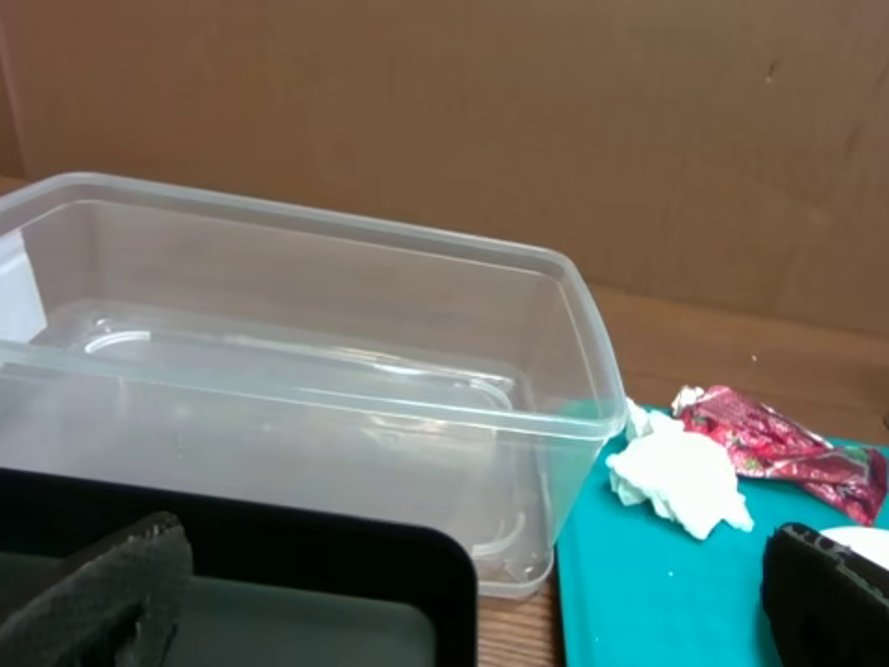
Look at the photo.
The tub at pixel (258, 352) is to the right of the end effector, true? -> no
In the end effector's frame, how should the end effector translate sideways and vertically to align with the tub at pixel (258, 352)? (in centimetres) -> 15.0 cm left, then 11.8 cm down
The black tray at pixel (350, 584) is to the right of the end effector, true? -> no
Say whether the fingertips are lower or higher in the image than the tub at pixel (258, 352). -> lower
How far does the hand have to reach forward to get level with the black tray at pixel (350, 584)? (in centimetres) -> about 11.8 cm
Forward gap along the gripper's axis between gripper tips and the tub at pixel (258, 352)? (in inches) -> about 11.4 in
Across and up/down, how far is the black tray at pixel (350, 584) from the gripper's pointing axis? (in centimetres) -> 5.6 cm left, then 14.2 cm down
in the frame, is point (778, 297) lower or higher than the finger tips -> higher
